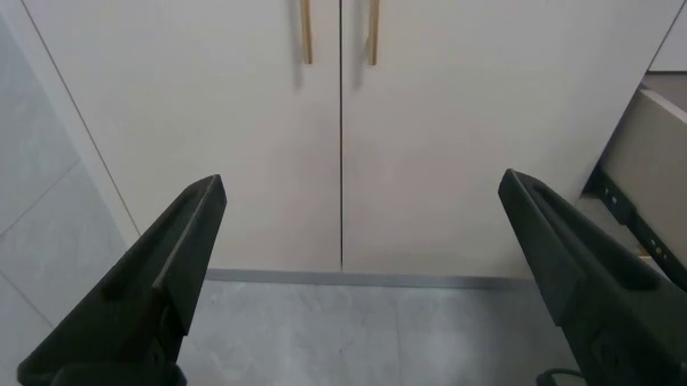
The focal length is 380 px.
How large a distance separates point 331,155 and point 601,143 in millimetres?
406

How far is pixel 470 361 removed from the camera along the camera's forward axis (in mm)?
723

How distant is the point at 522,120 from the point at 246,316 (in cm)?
66.5

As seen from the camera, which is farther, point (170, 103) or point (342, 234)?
point (342, 234)

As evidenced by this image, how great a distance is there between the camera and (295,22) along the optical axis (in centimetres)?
45.9

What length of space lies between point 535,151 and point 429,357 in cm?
44.6

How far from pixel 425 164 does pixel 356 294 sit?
0.400 m

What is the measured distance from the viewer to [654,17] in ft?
1.443

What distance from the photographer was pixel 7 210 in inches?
18.60

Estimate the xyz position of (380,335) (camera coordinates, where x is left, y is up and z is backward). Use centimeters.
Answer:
(-7.7, -30.4, -77.1)

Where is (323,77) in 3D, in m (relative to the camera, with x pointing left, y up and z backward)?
(0.028, 0.156, -0.503)

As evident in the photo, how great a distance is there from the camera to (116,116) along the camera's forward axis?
1.795 ft

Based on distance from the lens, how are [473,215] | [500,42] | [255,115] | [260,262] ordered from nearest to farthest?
[500,42] → [255,115] → [473,215] → [260,262]

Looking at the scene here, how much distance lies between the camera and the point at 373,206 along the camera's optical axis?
0.646m

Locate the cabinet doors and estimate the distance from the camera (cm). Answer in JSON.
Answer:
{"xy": [340, 117], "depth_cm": 54.0}

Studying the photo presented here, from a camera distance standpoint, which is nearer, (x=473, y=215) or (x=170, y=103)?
(x=170, y=103)

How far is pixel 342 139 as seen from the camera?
563mm

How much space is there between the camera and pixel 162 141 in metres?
0.573
